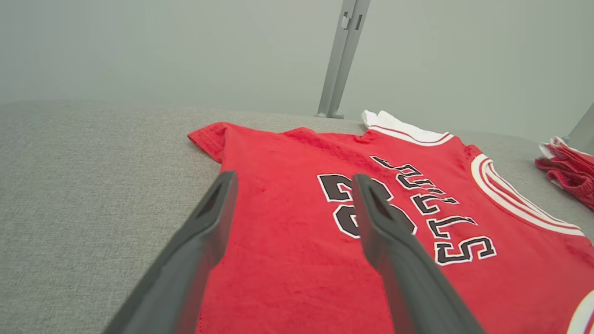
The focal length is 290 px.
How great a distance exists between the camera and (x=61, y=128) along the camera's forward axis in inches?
12.56

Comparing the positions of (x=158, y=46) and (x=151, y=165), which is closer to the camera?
(x=151, y=165)

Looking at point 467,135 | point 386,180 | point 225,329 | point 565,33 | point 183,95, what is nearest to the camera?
point 225,329

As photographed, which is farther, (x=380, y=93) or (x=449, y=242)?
(x=380, y=93)

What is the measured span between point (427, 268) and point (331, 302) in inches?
6.02

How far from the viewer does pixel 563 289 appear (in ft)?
0.816

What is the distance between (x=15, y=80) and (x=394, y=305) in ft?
2.945

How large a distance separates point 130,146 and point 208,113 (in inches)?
5.43

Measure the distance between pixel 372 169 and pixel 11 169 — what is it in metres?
0.377

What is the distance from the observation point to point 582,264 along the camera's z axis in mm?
284

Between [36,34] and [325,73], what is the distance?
0.665 meters

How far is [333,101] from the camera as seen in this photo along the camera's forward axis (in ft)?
2.621

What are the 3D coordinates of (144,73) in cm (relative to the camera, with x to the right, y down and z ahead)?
(-36.4, -22.5, 65.2)

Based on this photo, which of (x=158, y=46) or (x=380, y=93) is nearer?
(x=158, y=46)

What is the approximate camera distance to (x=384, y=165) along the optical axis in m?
0.340

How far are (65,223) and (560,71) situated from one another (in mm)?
1262

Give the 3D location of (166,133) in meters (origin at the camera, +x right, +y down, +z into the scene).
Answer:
(-0.162, -0.042, 0.342)

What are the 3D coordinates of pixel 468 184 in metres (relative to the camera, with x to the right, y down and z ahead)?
(0.215, 0.021, 0.363)

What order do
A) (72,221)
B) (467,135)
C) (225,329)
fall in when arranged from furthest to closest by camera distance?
(467,135) > (72,221) > (225,329)

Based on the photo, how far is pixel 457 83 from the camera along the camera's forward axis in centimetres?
84.2

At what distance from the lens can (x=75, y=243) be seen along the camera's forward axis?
7.99 inches

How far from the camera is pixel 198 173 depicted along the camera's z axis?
0.950ft

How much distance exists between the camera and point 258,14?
632mm
